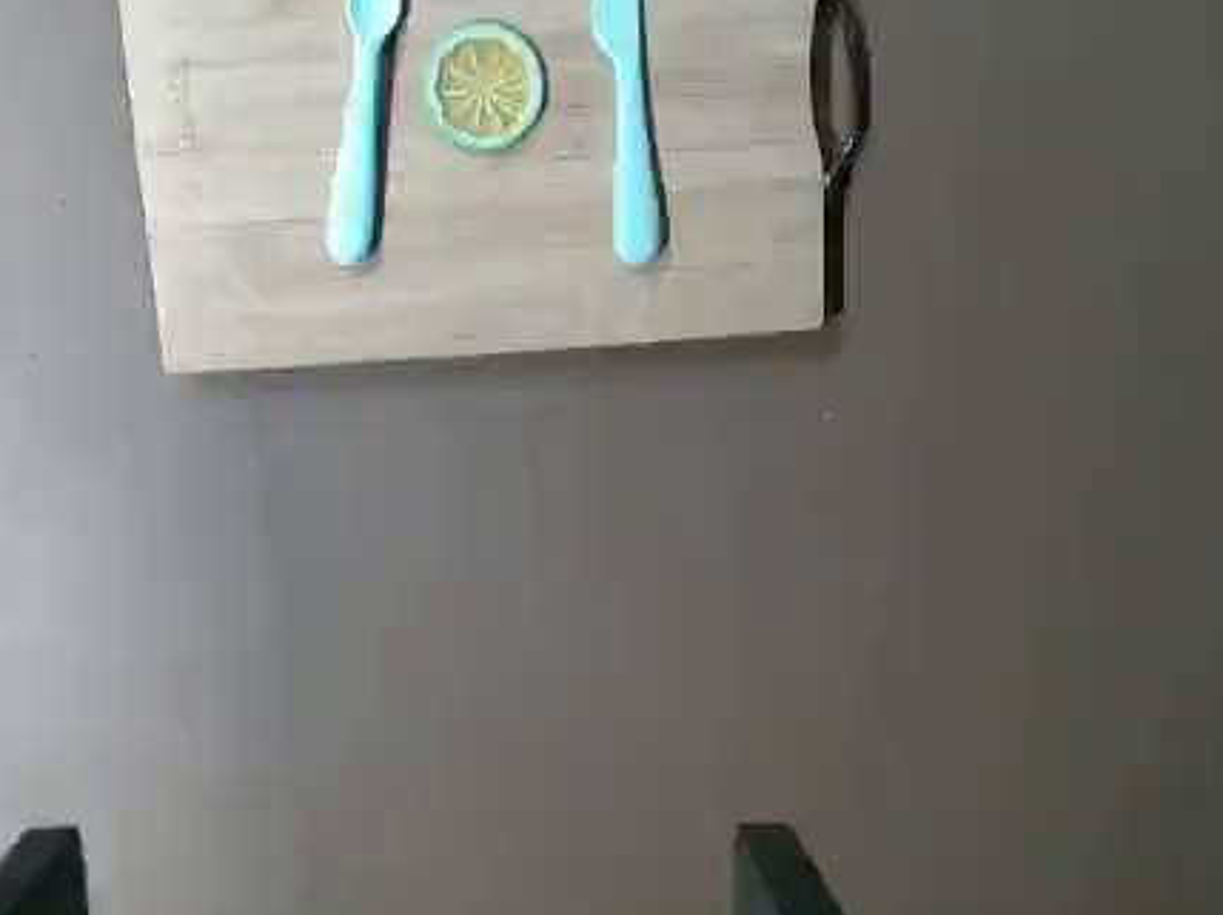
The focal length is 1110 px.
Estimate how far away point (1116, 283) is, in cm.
54.6
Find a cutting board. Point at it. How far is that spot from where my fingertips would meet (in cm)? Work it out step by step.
Where the fingertips would meet: at (419, 836), depth ~ 15.6 cm
Cutting board: at (480, 289), depth ~ 55.2 cm
Ahead = object depth - fingertip depth = 55.2 - 15.6 = 39.6 cm
Right of the fingertips ~ 0.9 cm
Down from the fingertips ~ -13.5 cm
Straight-line distance = sqrt(ahead**2 + right**2 + down**2) = sqrt(39.6**2 + 0.9**2 + (-13.5)**2) = 41.8 cm
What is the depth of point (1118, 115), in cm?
53.0
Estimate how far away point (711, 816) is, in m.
0.613
